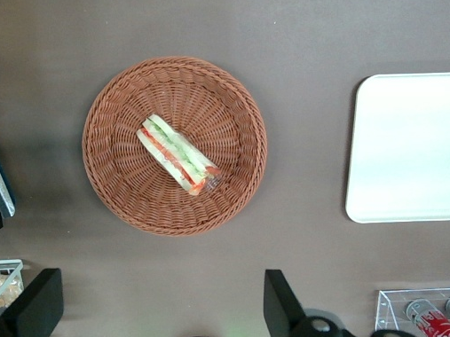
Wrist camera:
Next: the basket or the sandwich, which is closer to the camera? That would be the sandwich.
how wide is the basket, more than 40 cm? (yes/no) No
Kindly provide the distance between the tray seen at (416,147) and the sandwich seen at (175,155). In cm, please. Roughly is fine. I'd say 43 cm.
